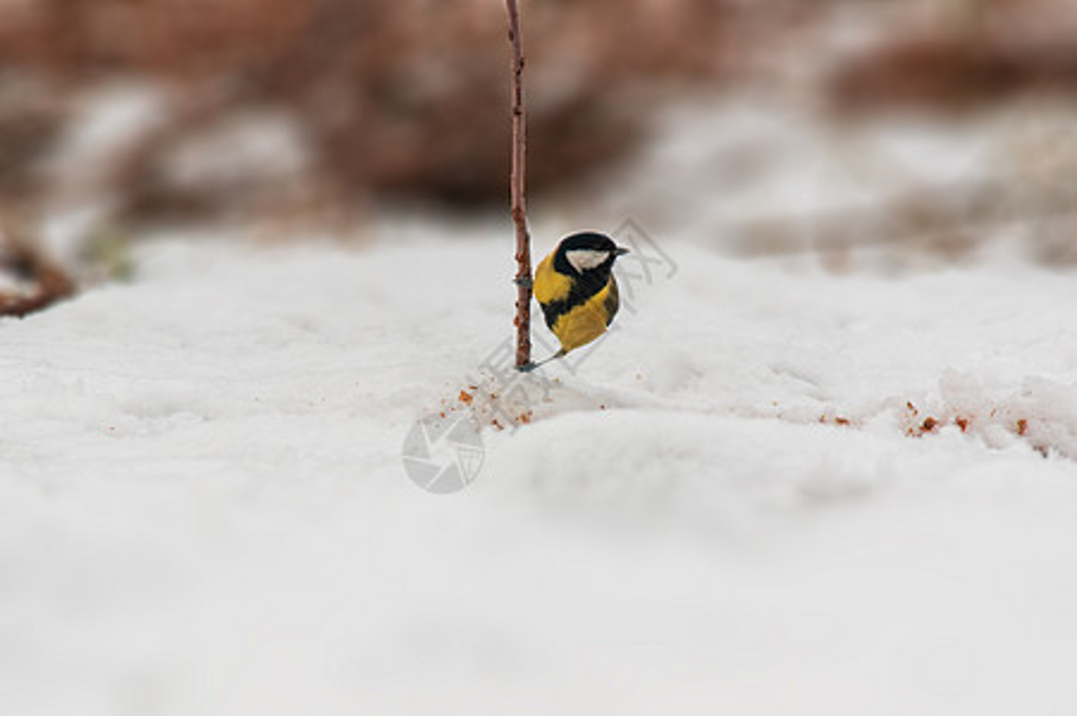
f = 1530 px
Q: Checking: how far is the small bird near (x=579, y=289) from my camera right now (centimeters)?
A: Around 104.0 cm.
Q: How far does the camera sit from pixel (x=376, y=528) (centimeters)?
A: Around 91.6 cm.
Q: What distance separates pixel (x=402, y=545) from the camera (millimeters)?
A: Around 902 mm.
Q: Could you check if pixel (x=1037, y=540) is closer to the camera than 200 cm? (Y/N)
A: Y.
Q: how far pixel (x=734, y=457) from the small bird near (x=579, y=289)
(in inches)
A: Around 6.2 in.
